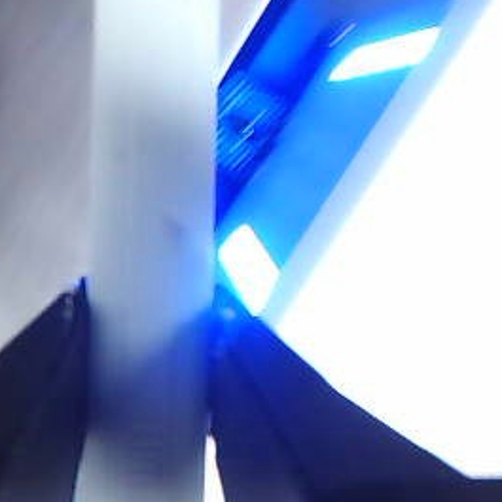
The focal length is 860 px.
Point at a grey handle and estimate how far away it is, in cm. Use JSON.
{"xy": [160, 67], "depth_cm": 11.3}
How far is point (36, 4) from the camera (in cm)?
21.2
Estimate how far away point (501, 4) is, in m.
0.25
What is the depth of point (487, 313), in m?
0.26
